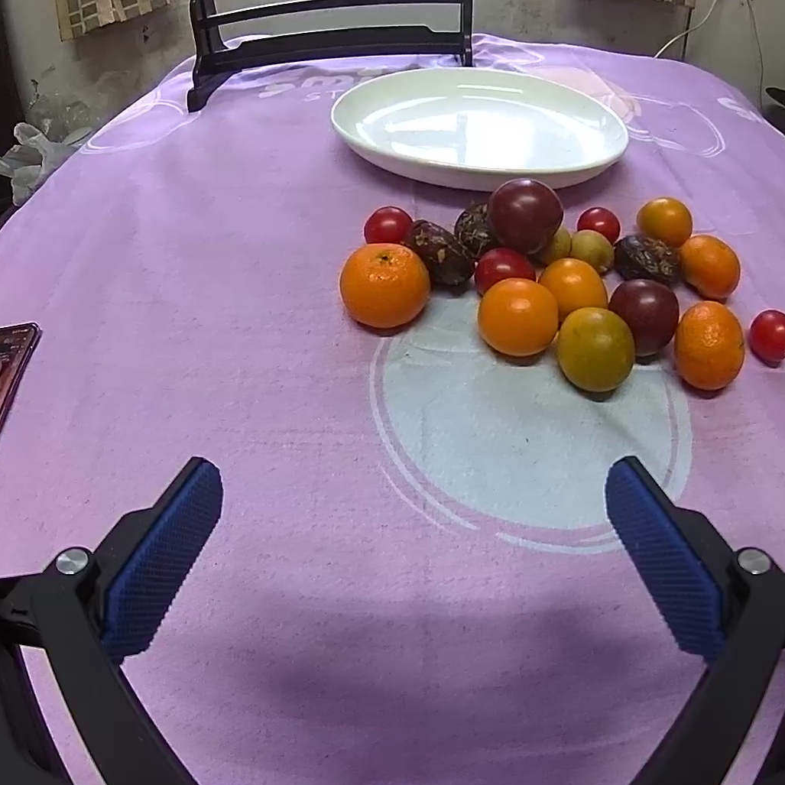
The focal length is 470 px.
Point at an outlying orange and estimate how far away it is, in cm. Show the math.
Location: (384, 285)
Endpoints: (338, 287), (431, 287)
Span in the image = 431 - 338 = 93 px
Actual span ≈ 4.7 cm
Depth = focal length * actual span / span in the image = 470 * 4.7 / 93 = 23.8 cm
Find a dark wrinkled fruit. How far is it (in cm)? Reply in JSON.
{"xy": [440, 251], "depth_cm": 24.1}
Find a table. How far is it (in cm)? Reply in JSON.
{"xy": [129, 256], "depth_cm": 29.6}
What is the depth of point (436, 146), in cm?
37.7
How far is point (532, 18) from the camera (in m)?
0.991
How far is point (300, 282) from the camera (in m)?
0.273
